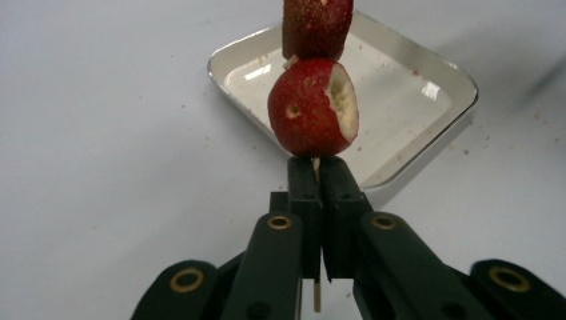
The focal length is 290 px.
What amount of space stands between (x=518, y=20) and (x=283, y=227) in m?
0.372

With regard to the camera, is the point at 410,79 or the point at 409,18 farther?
the point at 409,18

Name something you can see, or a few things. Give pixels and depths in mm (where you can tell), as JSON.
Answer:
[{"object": "tray", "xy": [429, 74], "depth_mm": 226}, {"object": "fruit-laden skewer", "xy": [317, 295]}]

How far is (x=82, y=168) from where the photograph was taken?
0.167 m

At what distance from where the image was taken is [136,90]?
0.208 m

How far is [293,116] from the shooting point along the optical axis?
3.12 inches

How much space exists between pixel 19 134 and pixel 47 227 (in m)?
0.075

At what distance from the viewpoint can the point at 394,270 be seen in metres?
0.054

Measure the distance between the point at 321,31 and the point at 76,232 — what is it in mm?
151

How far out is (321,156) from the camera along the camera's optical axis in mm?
89

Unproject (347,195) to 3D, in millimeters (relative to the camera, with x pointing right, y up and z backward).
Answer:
(17, -9, -76)

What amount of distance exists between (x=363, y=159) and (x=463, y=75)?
106 millimetres

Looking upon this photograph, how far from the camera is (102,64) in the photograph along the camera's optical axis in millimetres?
222

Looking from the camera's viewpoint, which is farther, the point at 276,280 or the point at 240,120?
the point at 240,120

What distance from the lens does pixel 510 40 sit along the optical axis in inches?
10.84

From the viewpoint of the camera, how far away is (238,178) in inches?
6.66

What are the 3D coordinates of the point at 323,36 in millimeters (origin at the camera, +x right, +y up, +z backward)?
(11, 34, -80)

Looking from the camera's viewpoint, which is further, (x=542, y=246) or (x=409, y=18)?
(x=409, y=18)
